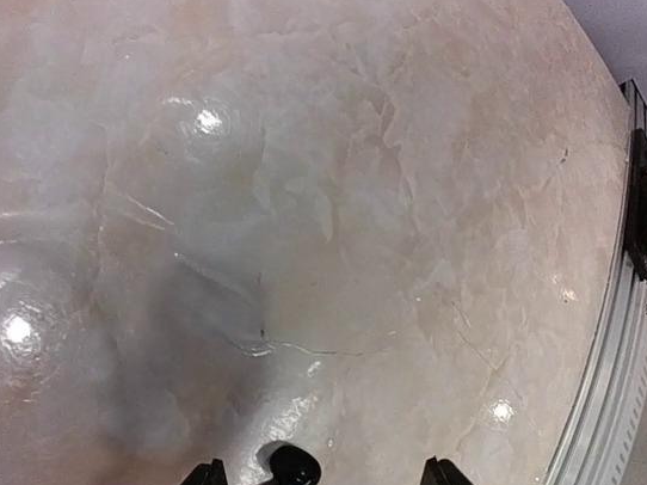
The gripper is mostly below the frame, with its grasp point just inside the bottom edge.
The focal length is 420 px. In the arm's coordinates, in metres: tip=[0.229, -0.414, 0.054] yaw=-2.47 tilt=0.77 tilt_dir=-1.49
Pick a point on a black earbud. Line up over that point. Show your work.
Black earbud: pixel (295, 468)
Where the gripper would land: (255, 441)
Offset right in the picture ≈ 0.013 m
Offset up in the picture ≈ -0.011 m
Picture right, in the arm's axes = (cos(yaw), sin(yaw)) = (cos(-2.47), sin(-2.47)) = (-0.783, -0.622)
Picture up, in the arm's axes = (-sin(yaw), cos(yaw)) = (0.622, -0.783)
Move = offset right × picture right + offset up × picture up = 0.013 × (-0.783, -0.622) + (-0.011) × (0.622, -0.783) = (-0.017, 0.001) m
Target = tip + move = (0.229, -0.414) + (-0.017, 0.001) = (0.212, -0.413) m
Distance to move = √((-0.017)² + 0.001²) = 0.017 m
Lined up to begin with (within 0.02 m)? 0.017 < 0.02, so yes
